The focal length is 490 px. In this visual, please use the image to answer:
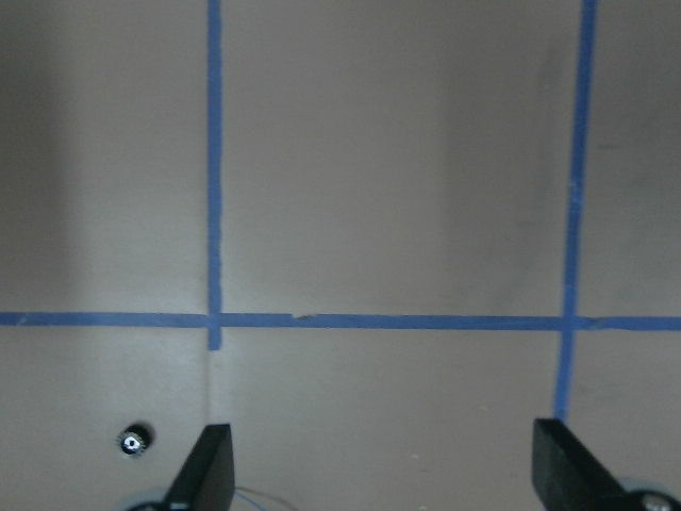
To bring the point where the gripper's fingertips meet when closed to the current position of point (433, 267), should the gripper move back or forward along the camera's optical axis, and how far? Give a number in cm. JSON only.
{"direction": "forward", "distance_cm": 17.7}

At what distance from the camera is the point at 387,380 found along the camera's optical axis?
0.347 metres

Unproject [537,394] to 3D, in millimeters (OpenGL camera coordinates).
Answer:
(134, -100, -345)

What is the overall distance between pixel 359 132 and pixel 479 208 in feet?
0.313

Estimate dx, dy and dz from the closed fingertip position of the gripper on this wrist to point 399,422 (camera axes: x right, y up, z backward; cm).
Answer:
(2.7, -6.1, -19.1)

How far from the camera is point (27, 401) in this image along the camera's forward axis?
35.5cm

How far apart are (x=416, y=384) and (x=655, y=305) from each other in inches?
6.81

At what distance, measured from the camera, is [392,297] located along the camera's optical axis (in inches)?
13.39

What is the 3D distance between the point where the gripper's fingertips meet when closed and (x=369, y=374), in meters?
0.189

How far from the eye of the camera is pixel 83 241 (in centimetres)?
34.1

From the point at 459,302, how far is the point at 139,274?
8.76 inches

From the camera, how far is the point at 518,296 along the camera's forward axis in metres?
0.338

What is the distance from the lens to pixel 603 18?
1.036ft

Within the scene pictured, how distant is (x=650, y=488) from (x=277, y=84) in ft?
1.269

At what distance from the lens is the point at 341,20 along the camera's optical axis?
1.051ft

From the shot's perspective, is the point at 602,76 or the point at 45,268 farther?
the point at 45,268

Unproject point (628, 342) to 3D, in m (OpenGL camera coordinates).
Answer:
(0.195, -0.062, -0.339)

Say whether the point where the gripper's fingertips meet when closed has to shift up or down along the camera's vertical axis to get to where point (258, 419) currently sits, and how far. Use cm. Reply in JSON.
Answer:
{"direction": "down", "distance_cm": 6.0}

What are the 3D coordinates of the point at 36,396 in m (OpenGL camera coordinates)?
(-0.225, -0.105, -0.355)

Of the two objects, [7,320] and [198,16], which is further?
[7,320]

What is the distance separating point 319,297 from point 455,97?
0.162 meters

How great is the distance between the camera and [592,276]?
0.335 m

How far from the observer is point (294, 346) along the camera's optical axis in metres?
0.346

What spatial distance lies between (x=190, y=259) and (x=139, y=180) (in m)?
0.063

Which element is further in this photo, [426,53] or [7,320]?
[7,320]
